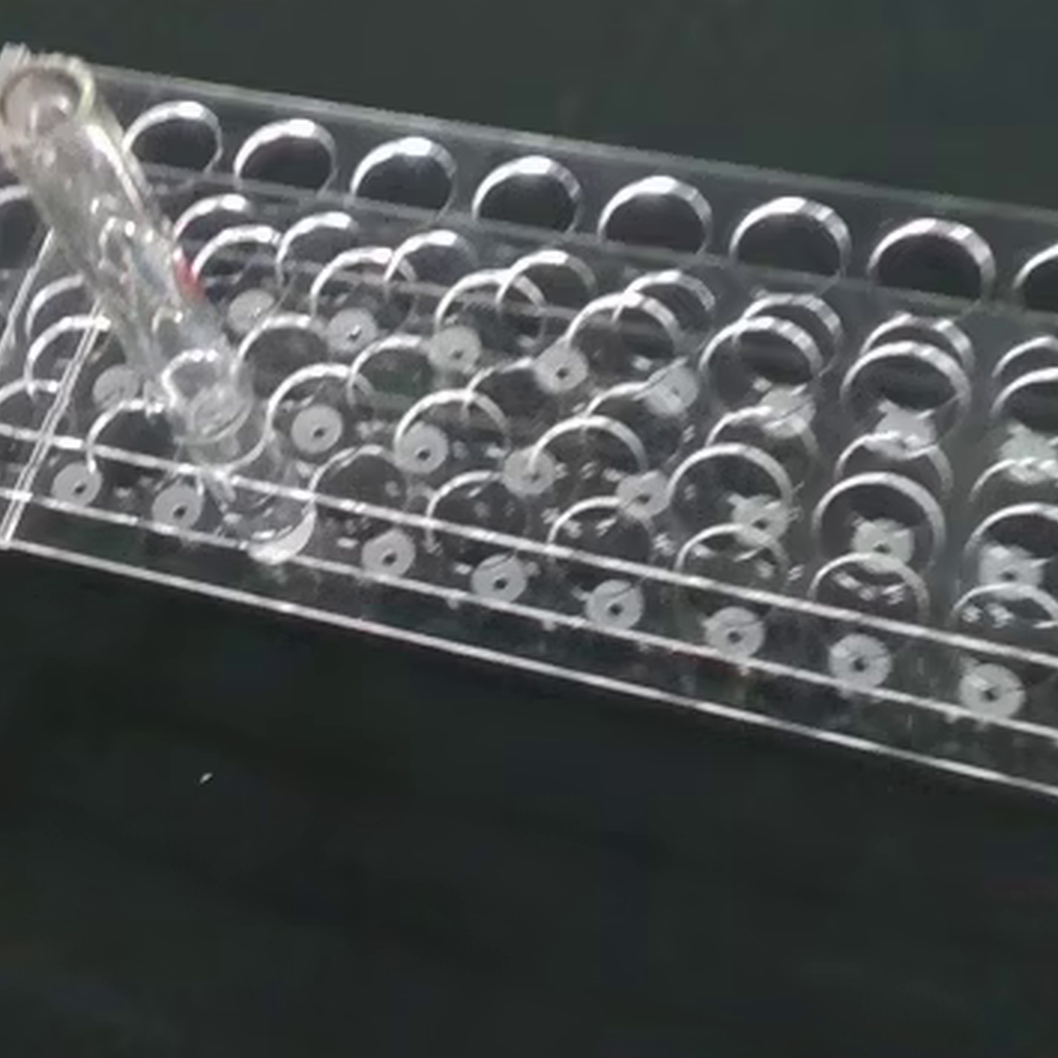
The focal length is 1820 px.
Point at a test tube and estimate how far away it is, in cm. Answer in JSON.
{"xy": [55, 132], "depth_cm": 25.8}
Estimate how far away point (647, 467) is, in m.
0.376
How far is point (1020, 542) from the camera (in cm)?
35.5
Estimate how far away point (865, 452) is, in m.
0.370
